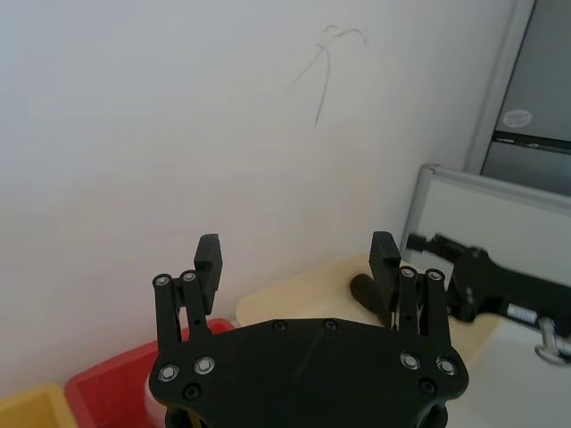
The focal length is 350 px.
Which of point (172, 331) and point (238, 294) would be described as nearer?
point (172, 331)

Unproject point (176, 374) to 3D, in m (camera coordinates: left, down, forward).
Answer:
(0.033, 0.049, 0.106)

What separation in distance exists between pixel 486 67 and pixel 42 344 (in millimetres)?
1004

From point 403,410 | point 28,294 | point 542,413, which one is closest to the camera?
point 403,410

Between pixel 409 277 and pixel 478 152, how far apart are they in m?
0.93

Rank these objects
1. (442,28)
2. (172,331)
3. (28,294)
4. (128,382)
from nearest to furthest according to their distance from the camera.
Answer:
(172,331), (28,294), (128,382), (442,28)

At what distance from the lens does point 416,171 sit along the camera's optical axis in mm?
829

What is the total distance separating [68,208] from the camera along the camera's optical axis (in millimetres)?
331

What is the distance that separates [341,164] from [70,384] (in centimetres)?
49.5

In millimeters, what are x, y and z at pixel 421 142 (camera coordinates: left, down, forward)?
(-309, -165, 789)

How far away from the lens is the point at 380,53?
23.05 inches

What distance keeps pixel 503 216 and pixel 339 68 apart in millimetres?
481

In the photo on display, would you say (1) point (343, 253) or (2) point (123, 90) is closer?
(2) point (123, 90)

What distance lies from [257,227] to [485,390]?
0.44 meters

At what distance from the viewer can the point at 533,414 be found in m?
0.51

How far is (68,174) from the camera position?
1.057 feet

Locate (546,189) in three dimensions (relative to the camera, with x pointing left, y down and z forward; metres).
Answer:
(-0.618, -0.061, 0.820)

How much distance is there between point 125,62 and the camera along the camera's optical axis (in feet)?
1.07

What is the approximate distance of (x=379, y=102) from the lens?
63.5 centimetres

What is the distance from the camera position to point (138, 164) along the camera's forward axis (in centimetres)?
37.0

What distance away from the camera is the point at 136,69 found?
1.099ft

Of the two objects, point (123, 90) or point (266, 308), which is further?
point (266, 308)

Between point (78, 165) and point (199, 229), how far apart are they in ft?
0.55
